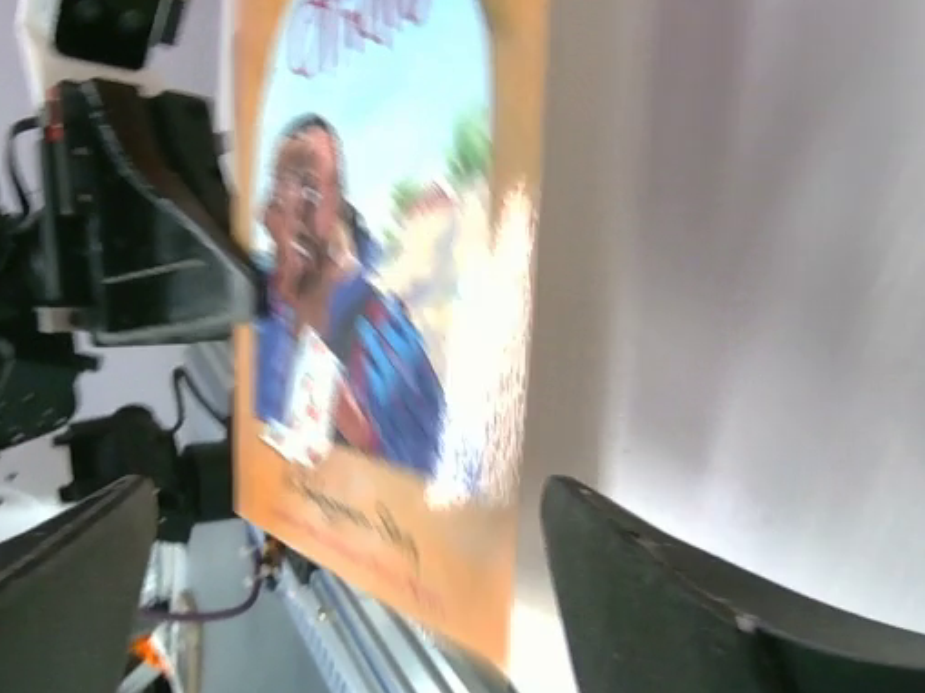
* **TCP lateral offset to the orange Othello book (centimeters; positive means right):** +1.0
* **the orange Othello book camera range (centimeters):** 17.6
